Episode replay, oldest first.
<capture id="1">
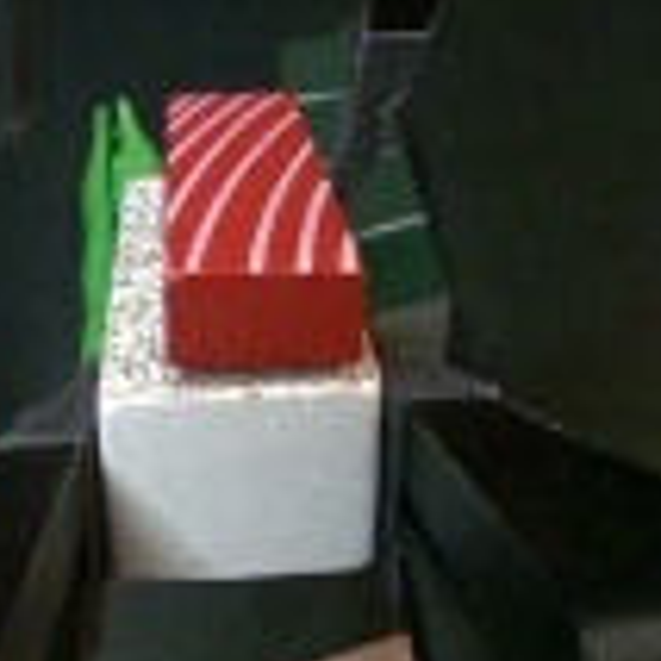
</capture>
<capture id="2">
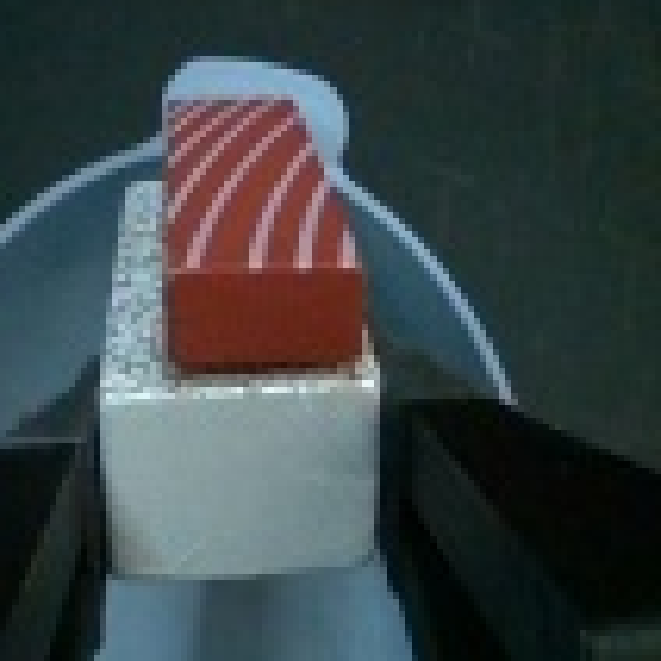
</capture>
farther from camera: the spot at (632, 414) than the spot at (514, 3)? No.
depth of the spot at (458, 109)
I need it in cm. 29.2
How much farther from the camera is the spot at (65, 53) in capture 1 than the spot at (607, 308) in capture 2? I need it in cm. 12.8
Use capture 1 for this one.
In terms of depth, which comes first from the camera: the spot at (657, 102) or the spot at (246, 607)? spot at (246, 607)
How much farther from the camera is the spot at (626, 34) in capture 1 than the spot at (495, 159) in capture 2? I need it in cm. 10.3
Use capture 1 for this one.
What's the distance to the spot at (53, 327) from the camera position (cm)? 34.3
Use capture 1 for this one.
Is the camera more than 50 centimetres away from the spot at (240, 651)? No.
